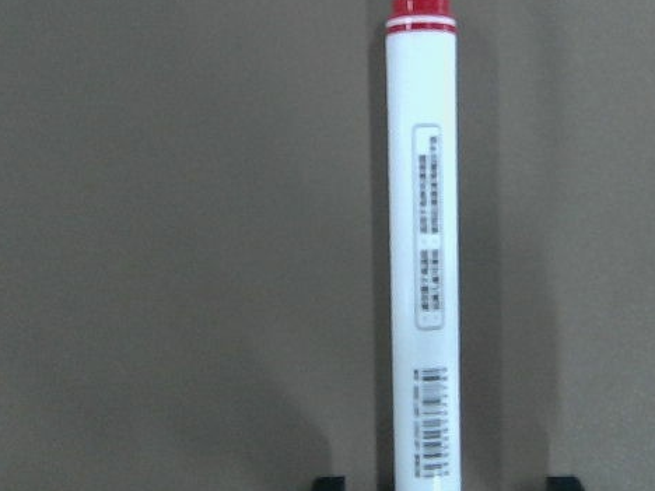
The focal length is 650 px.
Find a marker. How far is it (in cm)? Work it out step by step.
Pixel: (421, 123)
Edge pixels: (391, 244), (457, 243)
Apparent size = sqrt((457 - 391)^2 + (244 - 243)^2) = 66 px
Physical size ≈ 1.4 cm
Depth = focal length * physical size / apparent size = 650 * 1.4 / 66 = 13.8 cm
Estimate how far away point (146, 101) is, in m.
0.151
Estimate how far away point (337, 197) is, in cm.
15.2
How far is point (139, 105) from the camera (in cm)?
15.1
